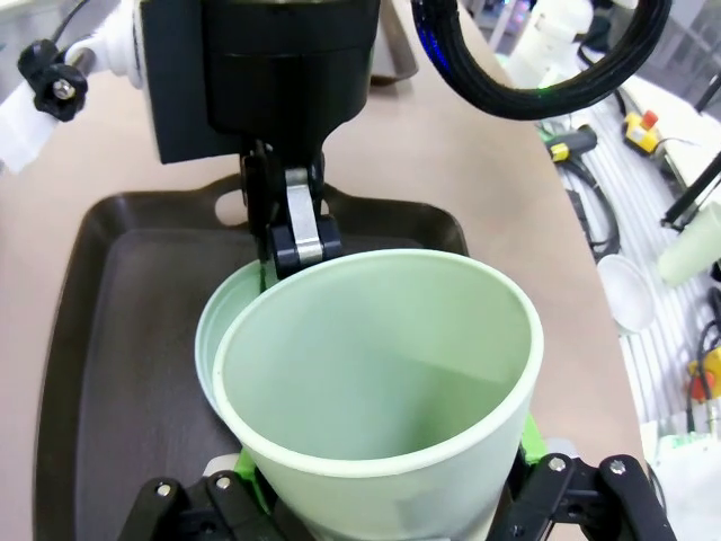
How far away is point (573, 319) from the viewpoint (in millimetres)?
320

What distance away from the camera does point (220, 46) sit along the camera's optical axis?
11.0cm

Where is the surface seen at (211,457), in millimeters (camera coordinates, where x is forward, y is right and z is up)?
(216, -87, -107)

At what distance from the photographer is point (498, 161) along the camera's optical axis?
402mm

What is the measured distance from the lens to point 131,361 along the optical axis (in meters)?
0.235

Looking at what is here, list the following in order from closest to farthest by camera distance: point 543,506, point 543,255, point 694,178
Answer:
point 543,506 → point 543,255 → point 694,178

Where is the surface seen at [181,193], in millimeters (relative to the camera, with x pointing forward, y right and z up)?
(277, -129, 60)

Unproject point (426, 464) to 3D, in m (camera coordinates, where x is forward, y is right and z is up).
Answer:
(0.066, 0.012, -0.033)

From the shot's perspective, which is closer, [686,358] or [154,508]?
[154,508]

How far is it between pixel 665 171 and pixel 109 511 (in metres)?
1.104

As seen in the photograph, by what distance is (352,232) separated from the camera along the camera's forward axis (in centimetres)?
31.4

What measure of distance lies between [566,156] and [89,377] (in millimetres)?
725

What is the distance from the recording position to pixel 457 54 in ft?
0.549

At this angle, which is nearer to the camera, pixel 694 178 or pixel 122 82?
pixel 122 82

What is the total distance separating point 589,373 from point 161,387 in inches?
12.63

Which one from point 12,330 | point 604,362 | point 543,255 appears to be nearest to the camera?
point 12,330

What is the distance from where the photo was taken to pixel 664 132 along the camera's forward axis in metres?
0.739

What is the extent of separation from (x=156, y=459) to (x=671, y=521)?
534 mm

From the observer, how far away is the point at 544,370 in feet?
0.955

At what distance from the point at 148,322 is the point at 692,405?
660 millimetres

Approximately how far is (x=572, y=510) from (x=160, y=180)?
13.75 inches

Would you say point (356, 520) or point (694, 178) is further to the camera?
point (694, 178)

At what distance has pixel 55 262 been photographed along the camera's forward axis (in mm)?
258
